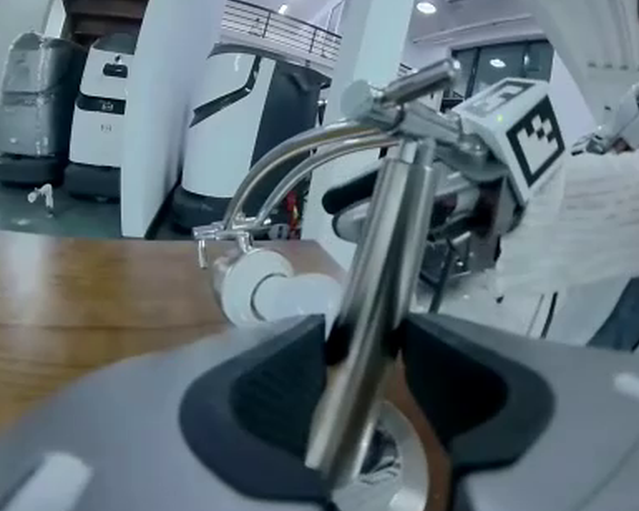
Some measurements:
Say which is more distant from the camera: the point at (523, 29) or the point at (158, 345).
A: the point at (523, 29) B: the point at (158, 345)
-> A: the point at (523, 29)
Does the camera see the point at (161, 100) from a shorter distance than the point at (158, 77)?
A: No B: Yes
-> A: No
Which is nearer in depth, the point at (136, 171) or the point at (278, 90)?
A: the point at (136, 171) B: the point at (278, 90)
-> A: the point at (136, 171)
